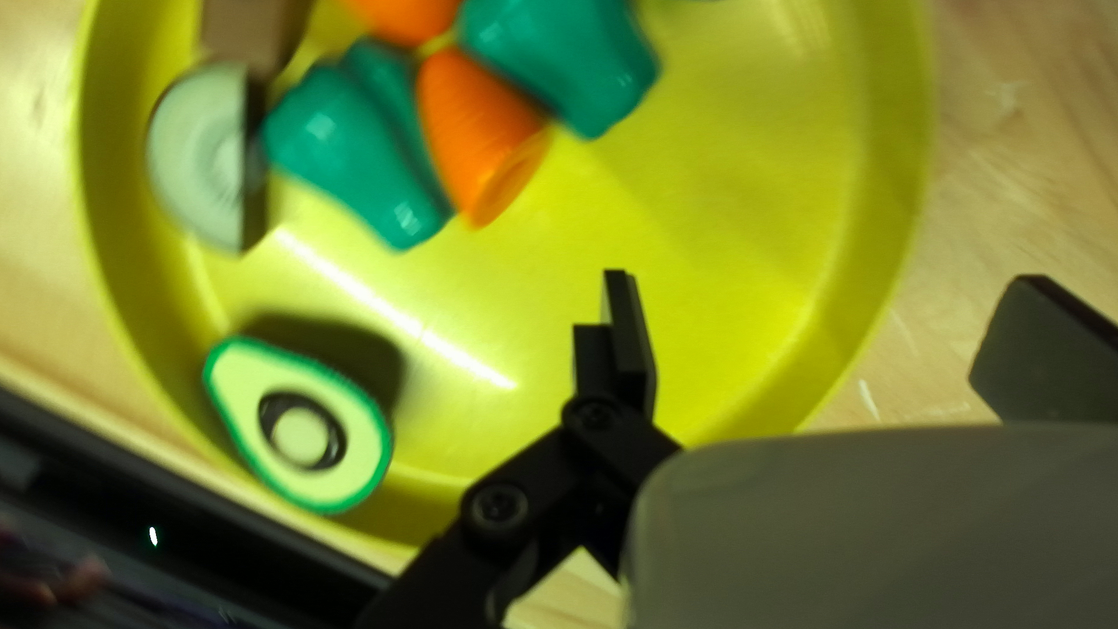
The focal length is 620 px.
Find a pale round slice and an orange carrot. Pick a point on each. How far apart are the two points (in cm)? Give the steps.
Pale round slice: at (201, 158), depth ≈ 16.8 cm
Orange carrot: at (473, 129), depth ≈ 16.6 cm
Gap in the image plane ≈ 7.5 cm
Depth gap = 16.8 - 16.6 = 0.2 cm
Total distance = √(gap in the image plane² + depth gap²) = √(7.5² + 0.2²) = 7.5 cm
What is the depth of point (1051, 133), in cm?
21.9
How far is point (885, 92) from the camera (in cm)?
19.0
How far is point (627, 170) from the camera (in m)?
0.203
